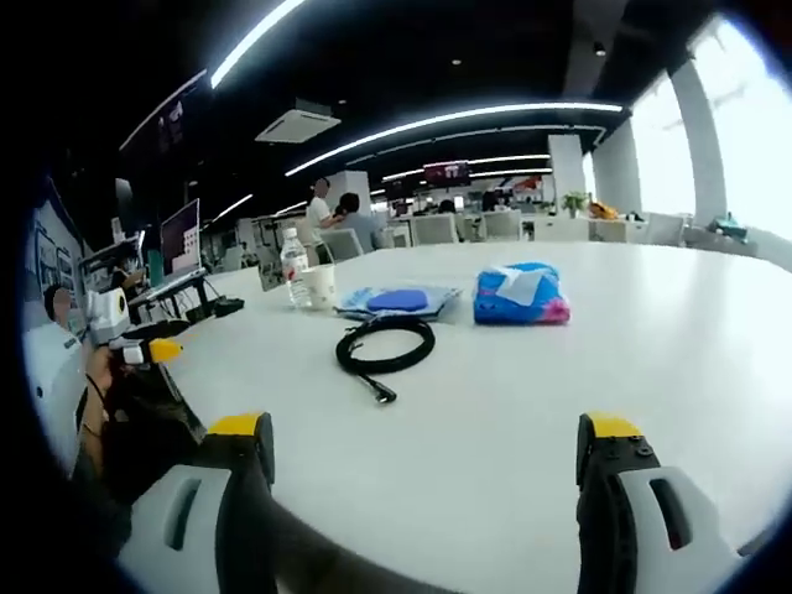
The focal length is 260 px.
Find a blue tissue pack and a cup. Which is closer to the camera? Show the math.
Blue tissue pack: at (515, 293), depth ≈ 33.3 cm
Cup: at (319, 277), depth ≈ 48.8 cm
Comparison: 33.3 < 48.8
Closer to the camera: blue tissue pack
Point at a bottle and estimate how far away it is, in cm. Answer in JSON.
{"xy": [292, 254], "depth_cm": 52.2}
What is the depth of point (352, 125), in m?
3.72
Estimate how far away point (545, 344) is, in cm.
28.2
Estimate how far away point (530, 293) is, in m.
0.33
